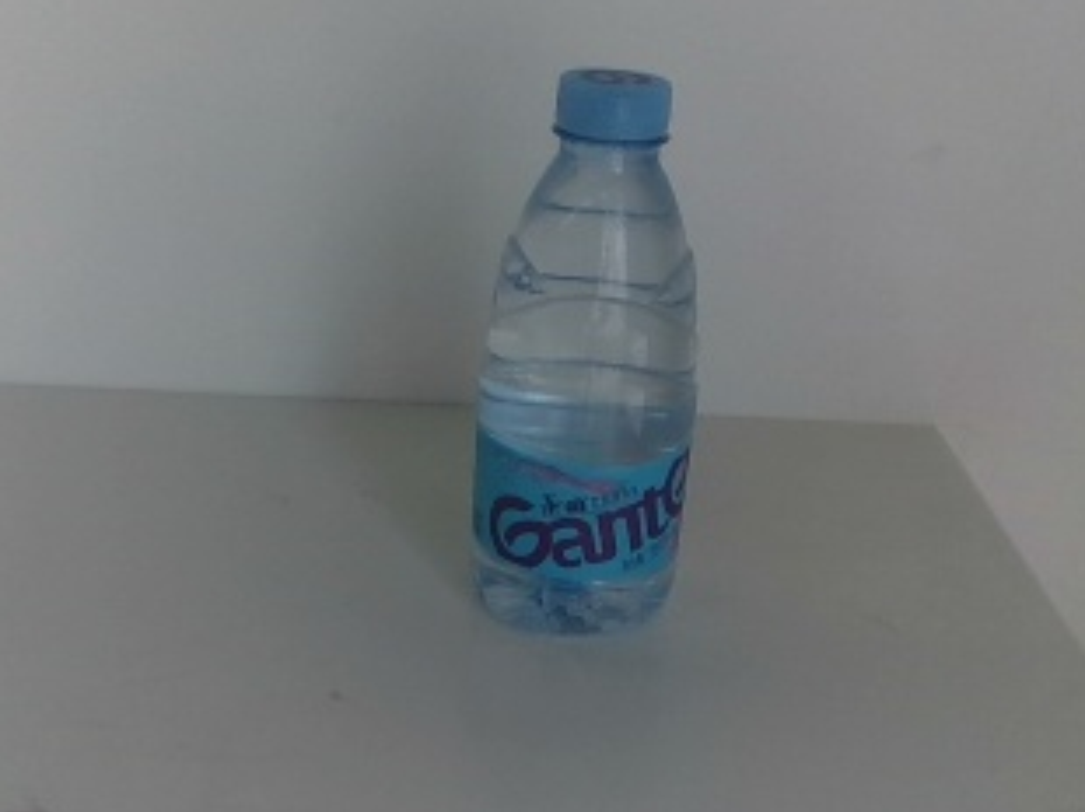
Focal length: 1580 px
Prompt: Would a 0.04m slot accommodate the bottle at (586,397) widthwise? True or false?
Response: False.

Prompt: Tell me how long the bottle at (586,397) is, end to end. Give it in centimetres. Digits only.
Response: 17.1

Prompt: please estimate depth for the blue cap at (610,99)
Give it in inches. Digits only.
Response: 18.1

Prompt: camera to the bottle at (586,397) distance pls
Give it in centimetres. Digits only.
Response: 47.3

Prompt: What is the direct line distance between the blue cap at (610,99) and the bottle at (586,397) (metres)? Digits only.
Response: 0.087

